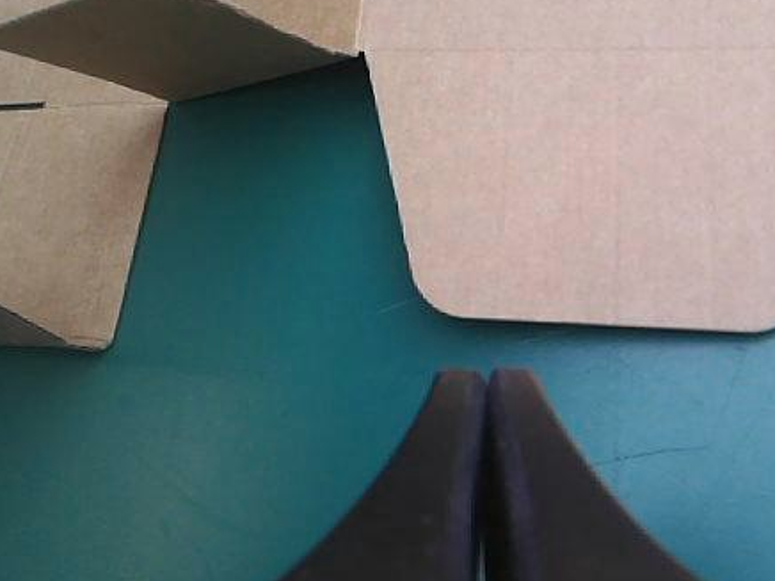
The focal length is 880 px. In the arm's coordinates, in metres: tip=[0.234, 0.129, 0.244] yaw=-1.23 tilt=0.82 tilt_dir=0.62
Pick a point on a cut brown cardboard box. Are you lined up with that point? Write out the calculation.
Cut brown cardboard box: pixel (621, 22)
Where the gripper would land if lowered vertically: (626, 523)
Gap right in the picture ≈ 0.009 m
Gap up in the picture ≈ 0.174 m
Picture right, in the arm's axes = (cos(yaw), sin(yaw)) = (cos(-1.23), sin(-1.23)) = (0.334, -0.942)
Picture up, in the arm's axes = (-sin(yaw), cos(yaw)) = (0.942, 0.334)
Move = gap right * picture right + gap up * picture up = 0.009 * (0.334, -0.942) + 0.174 * (0.942, 0.334) = (0.167, 0.050) m
Target = tip + move = (0.234, 0.129) + (0.167, 0.050) = (0.401, 0.179) m
Length of the move = sqrt(0.167^2 + 0.050^2) = 0.174 m
Lined up (within 0.02 m)? 0.174 >= 0.02, so no
